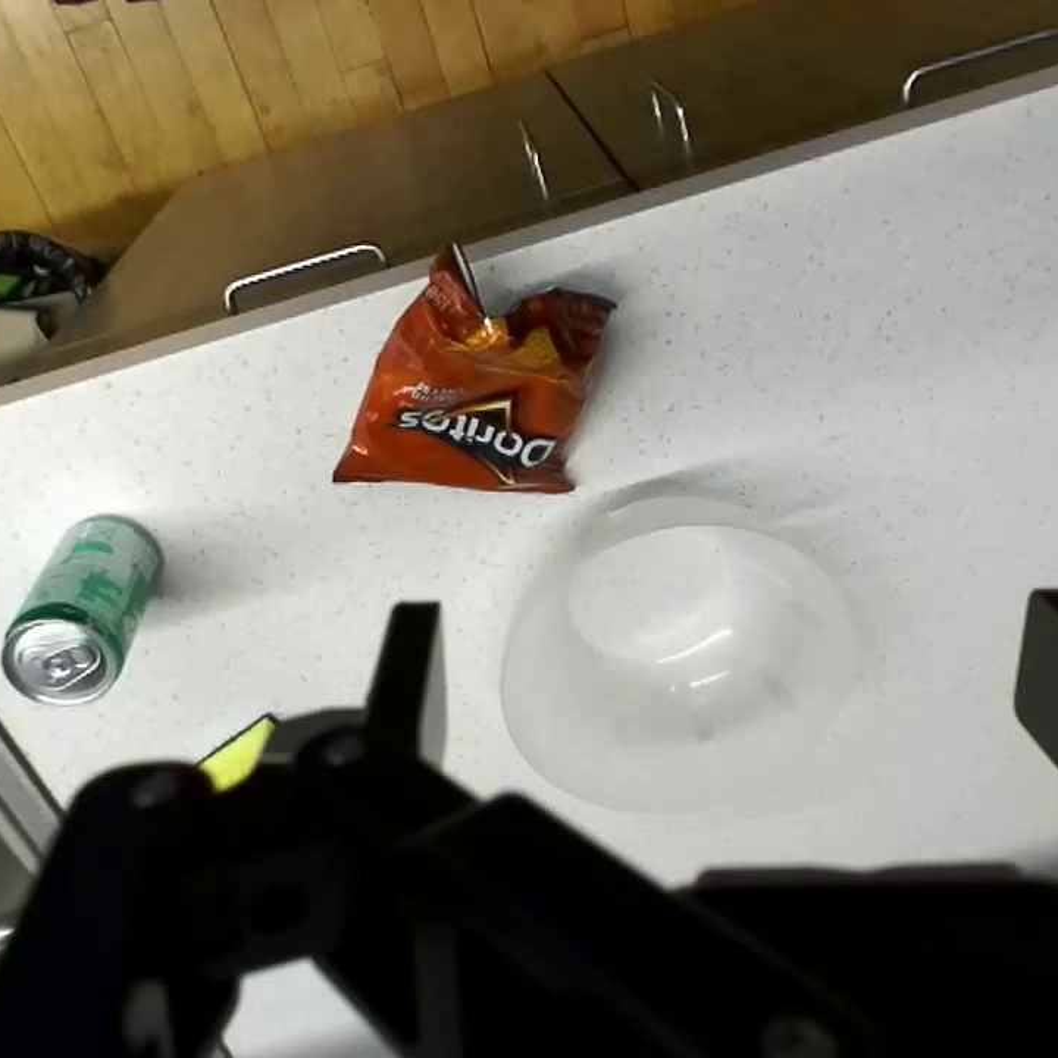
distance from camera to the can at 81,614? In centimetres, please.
Approx. 52.1 cm.
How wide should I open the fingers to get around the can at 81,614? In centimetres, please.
Approx. 5.4 cm.
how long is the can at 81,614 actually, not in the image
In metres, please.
Approx. 0.111 m.
